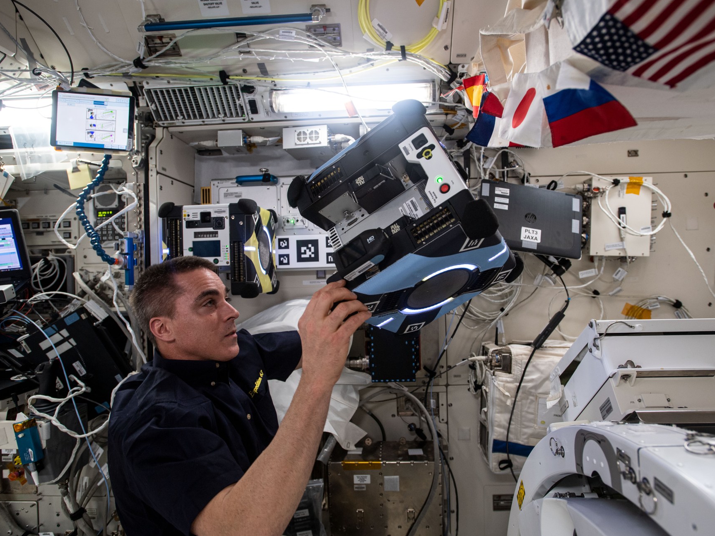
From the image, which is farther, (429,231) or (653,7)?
(429,231)

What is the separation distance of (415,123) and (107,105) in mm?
2339

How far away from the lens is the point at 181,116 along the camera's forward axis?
2.53 meters

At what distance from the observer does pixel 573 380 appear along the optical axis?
5.01 ft

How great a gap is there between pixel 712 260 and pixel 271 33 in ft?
11.0

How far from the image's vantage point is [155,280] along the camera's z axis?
1732mm

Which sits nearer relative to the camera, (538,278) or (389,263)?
(389,263)

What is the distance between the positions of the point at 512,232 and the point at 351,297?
1554mm

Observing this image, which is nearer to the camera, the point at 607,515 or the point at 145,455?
the point at 607,515

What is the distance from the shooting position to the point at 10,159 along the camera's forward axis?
2818mm

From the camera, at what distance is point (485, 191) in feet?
7.35

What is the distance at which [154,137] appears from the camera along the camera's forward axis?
262 cm

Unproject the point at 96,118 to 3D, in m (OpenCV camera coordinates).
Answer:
(-1.70, -0.98, 2.37)

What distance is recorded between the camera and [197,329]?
161 centimetres

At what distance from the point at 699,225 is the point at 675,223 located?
17cm

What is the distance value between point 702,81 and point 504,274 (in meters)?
0.72

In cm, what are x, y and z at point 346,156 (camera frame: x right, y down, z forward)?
(-3, -35, 110)

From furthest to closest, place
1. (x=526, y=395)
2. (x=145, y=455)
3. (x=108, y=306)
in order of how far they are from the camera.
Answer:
1. (x=108, y=306)
2. (x=526, y=395)
3. (x=145, y=455)

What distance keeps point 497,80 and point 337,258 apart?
945 mm

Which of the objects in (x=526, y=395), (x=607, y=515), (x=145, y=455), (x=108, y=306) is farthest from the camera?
(x=108, y=306)

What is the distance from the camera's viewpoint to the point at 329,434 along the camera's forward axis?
2.41 meters

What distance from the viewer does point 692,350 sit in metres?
1.25

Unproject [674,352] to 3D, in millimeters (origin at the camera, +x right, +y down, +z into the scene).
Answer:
(1201, 321, 1261)
